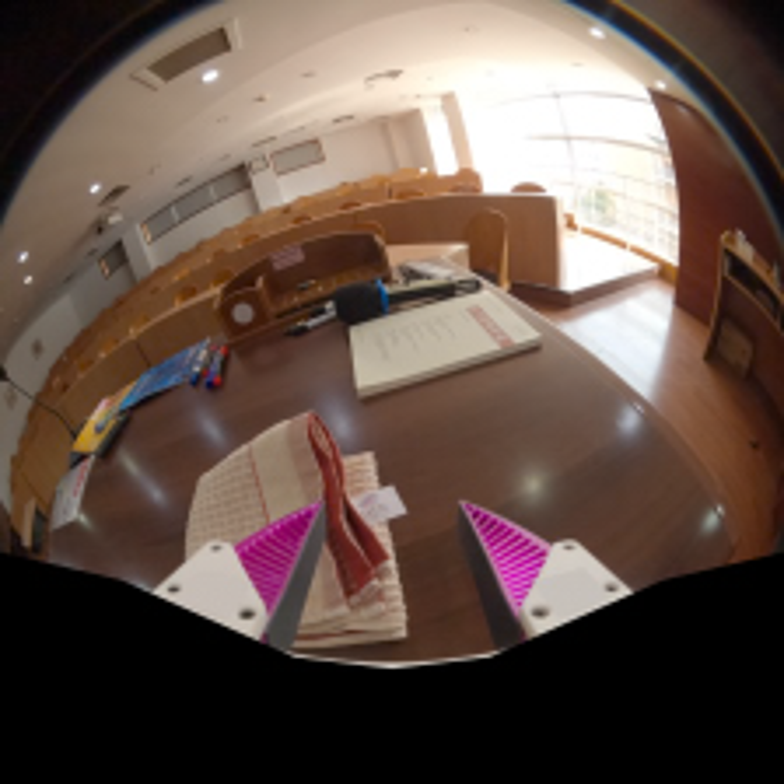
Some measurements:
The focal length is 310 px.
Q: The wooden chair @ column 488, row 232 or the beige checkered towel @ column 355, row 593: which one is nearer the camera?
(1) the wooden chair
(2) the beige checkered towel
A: (2) the beige checkered towel
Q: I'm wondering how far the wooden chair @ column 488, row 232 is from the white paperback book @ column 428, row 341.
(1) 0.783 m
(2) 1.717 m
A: (2) 1.717 m
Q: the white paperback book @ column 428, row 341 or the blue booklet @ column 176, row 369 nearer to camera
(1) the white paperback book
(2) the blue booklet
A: (1) the white paperback book
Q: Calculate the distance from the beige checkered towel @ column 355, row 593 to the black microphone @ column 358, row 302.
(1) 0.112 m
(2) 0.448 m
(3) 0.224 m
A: (2) 0.448 m
